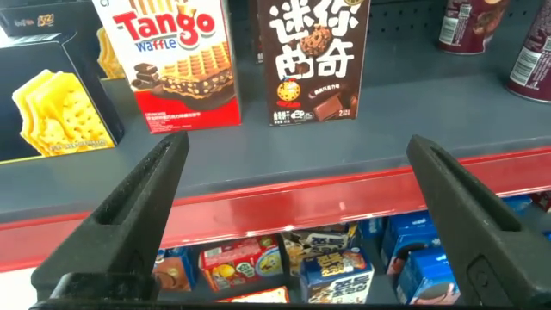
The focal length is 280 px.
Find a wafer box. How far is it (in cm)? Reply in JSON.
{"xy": [176, 59], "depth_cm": 24.9}
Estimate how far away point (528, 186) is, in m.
0.250
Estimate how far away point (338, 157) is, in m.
0.250
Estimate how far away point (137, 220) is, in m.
0.080
